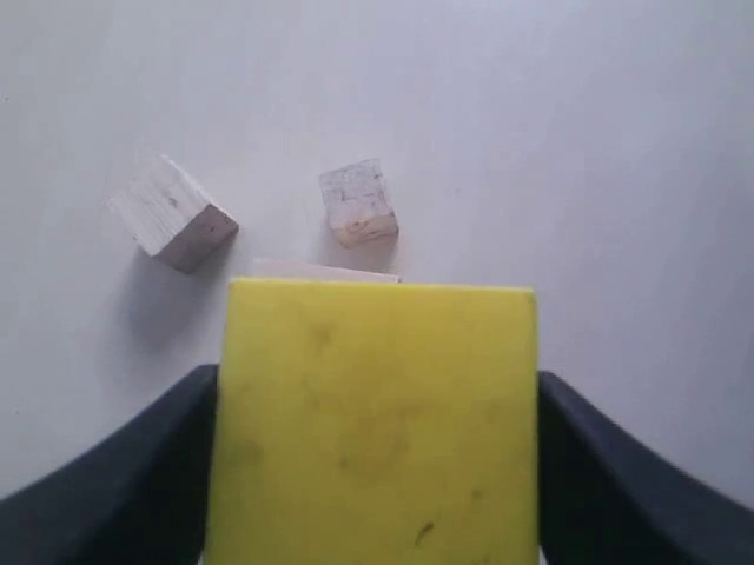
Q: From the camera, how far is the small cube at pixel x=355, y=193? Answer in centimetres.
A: 35.2 centimetres, roughly.
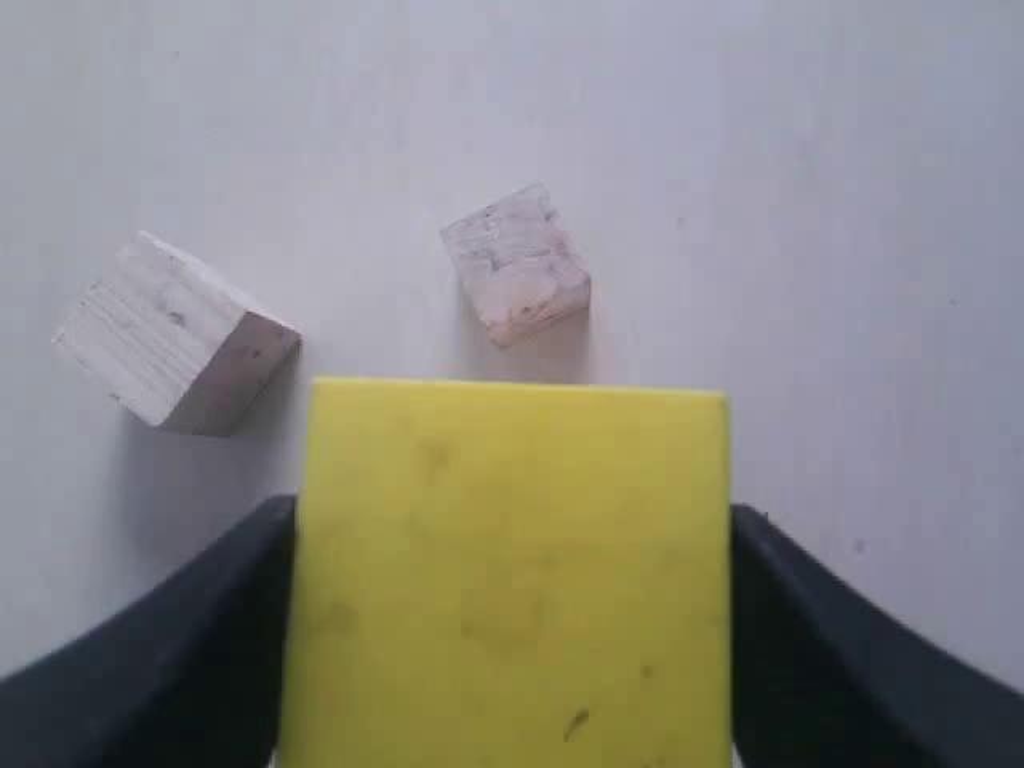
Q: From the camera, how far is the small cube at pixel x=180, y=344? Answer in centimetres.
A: 25.8 centimetres, roughly.
